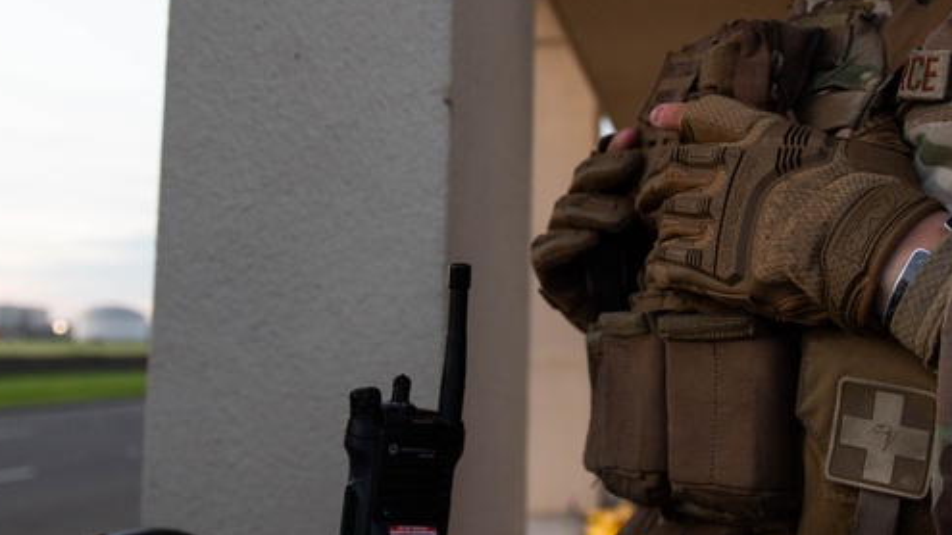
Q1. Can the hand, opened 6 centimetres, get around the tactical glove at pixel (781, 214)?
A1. No.

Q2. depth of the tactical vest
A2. Approximately 77.5 centimetres.

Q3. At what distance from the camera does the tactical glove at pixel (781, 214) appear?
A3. Approximately 78.5 centimetres.

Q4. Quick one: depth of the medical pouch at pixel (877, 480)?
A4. Approximately 75.0 centimetres.

